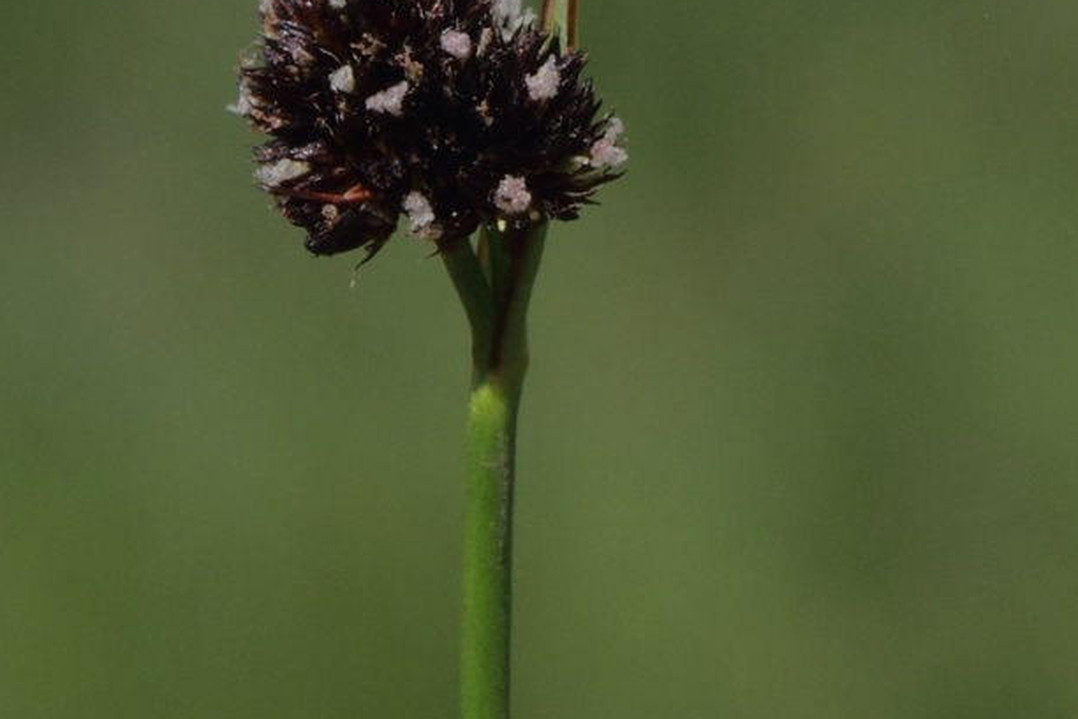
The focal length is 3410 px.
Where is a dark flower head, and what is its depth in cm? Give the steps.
Location: (416, 103)
Opposite edges: (249, 60), (626, 155)
Size in pixels = √((626 - 249)² + (155 - 60)²) = 389 px
True size ≈ 1.4 cm
Depth = focal length × true size / size in pixels = 3410 × 1.4 / 389 = 12.3 cm
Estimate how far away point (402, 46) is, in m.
0.13
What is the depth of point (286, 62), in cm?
13.3
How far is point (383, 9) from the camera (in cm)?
13.1
